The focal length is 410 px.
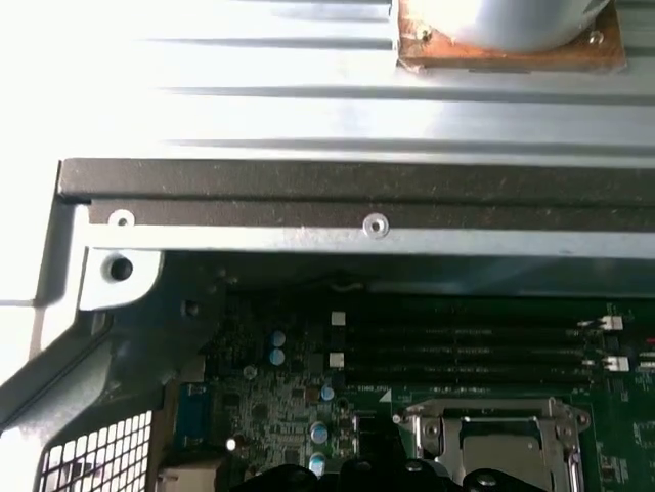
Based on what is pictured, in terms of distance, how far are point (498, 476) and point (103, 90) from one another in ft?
1.012

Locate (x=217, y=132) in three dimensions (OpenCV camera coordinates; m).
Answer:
(-0.073, -0.078, 0.267)

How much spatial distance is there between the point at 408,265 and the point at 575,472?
13.7cm

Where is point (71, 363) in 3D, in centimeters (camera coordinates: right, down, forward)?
(-5.5, 2.4, 8.6)

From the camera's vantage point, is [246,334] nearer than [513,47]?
Yes

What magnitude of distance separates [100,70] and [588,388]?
36.2 centimetres

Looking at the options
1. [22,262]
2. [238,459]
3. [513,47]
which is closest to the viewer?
[22,262]

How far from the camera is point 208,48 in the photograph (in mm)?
282

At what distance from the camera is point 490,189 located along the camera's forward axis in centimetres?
7.9

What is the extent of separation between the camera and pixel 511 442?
0.200 m

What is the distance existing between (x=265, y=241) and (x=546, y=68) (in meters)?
0.287

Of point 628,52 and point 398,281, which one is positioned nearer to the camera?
point 398,281

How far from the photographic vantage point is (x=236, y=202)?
0.079m

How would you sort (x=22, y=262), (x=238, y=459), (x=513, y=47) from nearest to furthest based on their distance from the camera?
(x=22, y=262), (x=238, y=459), (x=513, y=47)

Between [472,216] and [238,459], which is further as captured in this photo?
[238,459]

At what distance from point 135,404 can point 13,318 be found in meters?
0.094

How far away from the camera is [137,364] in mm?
113

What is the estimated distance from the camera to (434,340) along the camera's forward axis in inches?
8.57

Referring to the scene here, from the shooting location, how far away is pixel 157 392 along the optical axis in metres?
0.177

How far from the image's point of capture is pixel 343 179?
7.9 centimetres

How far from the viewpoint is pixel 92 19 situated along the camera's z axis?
0.286 m

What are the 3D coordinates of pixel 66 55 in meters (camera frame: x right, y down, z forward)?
(-0.183, -0.136, 0.279)

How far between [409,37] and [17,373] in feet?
0.941
